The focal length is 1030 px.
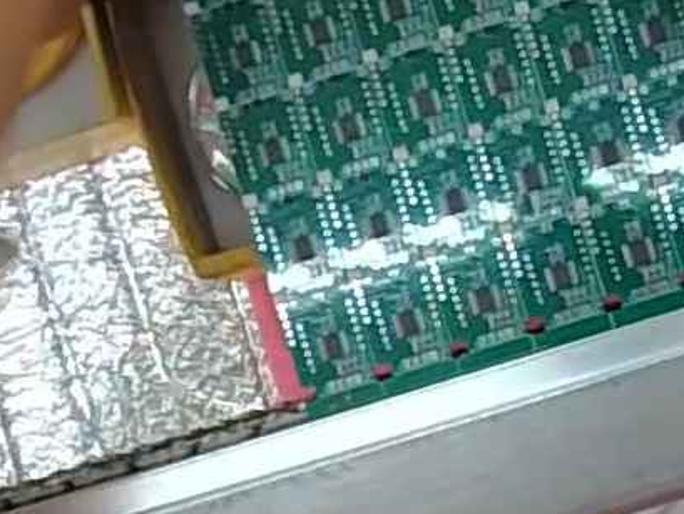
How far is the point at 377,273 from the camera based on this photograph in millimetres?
289

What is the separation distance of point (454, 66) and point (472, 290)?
62 millimetres

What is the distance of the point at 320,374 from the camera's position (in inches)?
11.50

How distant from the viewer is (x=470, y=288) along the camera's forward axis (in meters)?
0.28

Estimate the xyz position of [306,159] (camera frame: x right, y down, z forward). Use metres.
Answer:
(-0.009, -0.027, 0.292)

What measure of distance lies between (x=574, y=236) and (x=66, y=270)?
0.21m

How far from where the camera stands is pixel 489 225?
0.28 meters

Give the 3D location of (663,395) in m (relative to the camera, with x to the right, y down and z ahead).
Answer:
(0.084, 0.037, 0.264)

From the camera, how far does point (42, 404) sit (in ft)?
1.35

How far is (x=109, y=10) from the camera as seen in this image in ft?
1.17

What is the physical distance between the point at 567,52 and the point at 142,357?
0.21 meters

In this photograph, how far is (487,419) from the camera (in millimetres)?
273

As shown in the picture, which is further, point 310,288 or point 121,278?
point 121,278

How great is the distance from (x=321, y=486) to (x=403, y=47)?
0.398 ft

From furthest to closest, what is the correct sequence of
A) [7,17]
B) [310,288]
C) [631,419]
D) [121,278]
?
[121,278]
[310,288]
[631,419]
[7,17]

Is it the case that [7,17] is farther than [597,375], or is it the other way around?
[597,375]

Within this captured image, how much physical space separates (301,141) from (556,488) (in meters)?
0.12

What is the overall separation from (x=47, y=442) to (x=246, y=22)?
197 mm

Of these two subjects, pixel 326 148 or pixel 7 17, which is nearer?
pixel 7 17

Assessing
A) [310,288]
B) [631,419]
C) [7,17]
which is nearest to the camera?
[7,17]

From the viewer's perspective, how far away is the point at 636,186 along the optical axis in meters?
0.27

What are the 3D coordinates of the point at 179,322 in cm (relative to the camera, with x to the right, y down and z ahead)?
(-6.0, 2.5, 40.2)

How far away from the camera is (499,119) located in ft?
0.92
